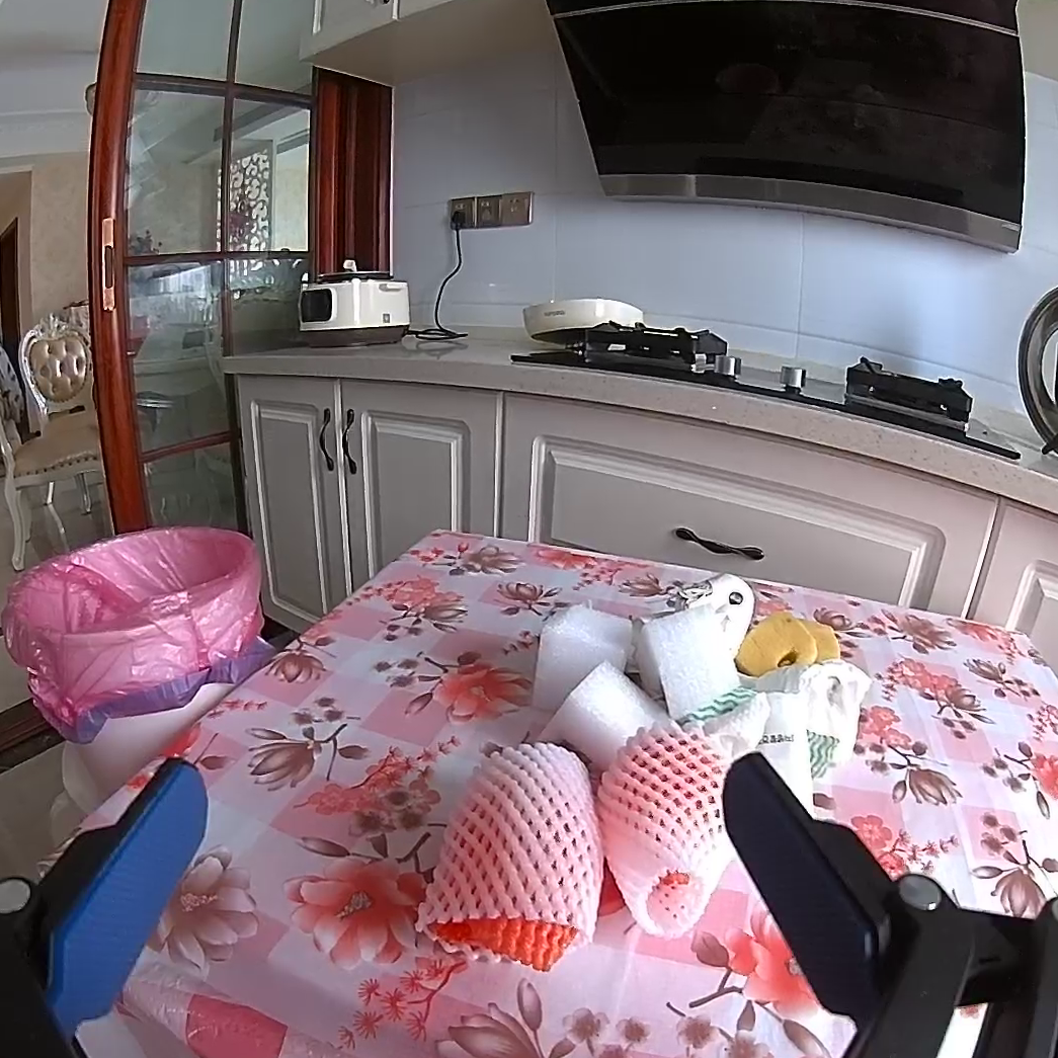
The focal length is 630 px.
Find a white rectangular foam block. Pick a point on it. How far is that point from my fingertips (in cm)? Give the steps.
Where the fingertips would meet: pixel (464, 751), depth ≈ 13.1 cm
White rectangular foam block: pixel (577, 637), depth ≈ 43.4 cm
Forward = object depth − fingertip depth = 43.4 − 13.1 = 30.3 cm
Right of the fingertips ≈ 7.9 cm
Down from the fingertips ≈ 0.0 cm
Distance = √(forward² + right² + down²) = √(30.3² + 7.9² + 0.0²) = 31.3 cm
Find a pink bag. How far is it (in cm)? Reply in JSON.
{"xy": [115, 628], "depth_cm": 41.7}
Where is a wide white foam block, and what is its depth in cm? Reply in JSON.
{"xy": [605, 710], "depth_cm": 38.1}
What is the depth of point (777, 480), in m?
0.724
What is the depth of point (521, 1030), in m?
0.236
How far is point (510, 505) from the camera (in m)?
1.008
